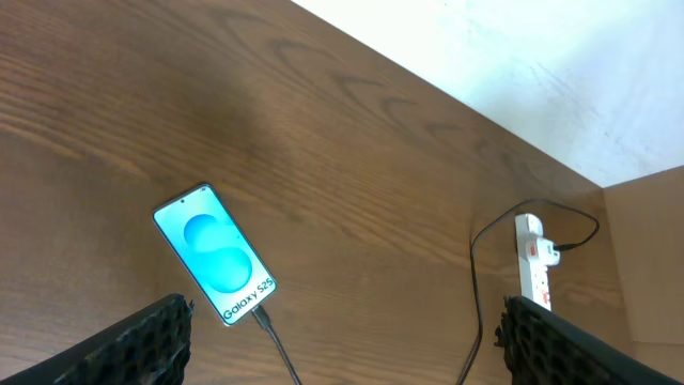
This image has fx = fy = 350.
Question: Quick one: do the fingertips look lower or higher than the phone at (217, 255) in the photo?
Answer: In the photo, the fingertips appear lower than the phone at (217, 255).

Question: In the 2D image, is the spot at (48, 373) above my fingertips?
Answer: No.

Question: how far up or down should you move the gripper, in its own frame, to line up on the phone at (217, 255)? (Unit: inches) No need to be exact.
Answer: Move the gripper 6 inches down.

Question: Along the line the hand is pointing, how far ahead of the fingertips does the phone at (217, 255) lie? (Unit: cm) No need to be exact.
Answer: Around 24 centimeters to go.

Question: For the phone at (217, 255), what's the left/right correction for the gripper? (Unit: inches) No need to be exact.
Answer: Roughly 5 inches left.

